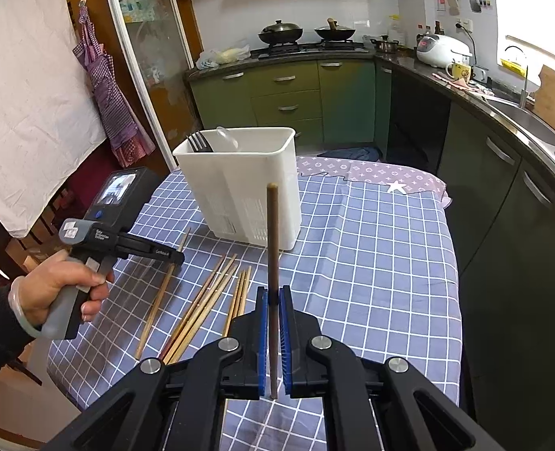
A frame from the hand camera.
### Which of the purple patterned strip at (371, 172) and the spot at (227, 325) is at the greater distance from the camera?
the purple patterned strip at (371, 172)

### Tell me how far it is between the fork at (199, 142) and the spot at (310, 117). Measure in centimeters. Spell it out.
one hundred fifty-three centimetres

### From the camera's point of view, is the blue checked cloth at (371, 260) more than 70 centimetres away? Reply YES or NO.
NO

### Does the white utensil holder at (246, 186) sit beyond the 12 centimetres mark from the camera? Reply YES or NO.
YES

